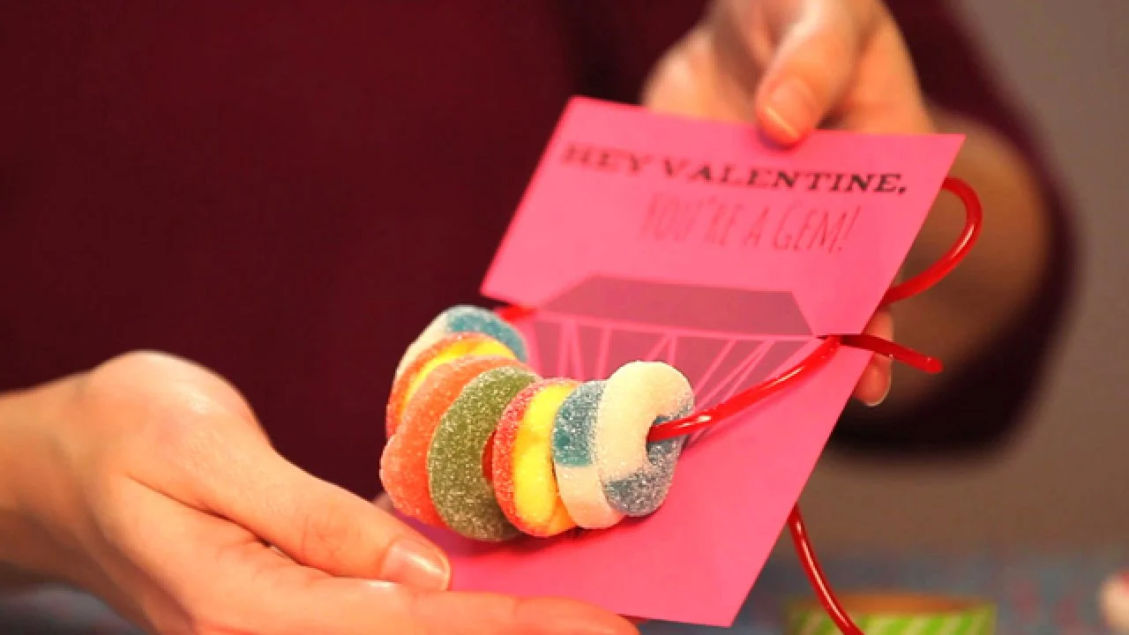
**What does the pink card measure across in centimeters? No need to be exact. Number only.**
9

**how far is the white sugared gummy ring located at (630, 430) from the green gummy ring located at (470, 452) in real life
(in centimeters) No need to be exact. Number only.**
4

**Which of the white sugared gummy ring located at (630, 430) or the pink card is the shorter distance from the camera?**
white sugared gummy ring

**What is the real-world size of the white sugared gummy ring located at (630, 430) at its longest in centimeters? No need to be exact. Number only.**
3

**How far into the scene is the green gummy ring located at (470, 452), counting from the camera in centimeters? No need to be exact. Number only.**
33

